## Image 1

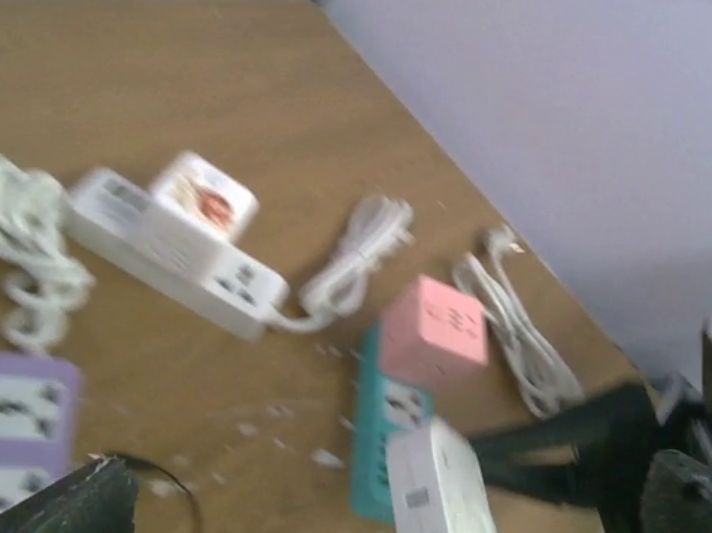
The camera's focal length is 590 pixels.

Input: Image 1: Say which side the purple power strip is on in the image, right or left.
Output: left
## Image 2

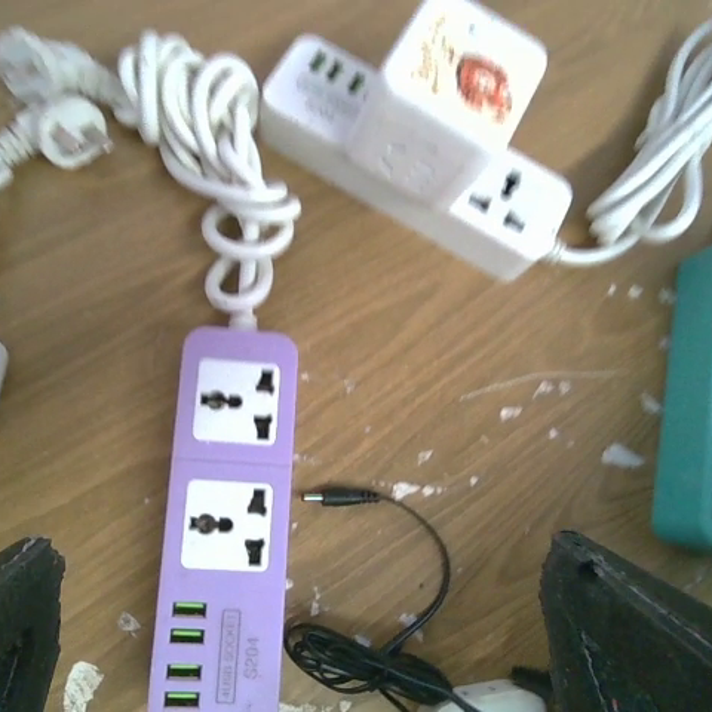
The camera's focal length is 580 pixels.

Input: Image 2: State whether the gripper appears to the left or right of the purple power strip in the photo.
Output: right
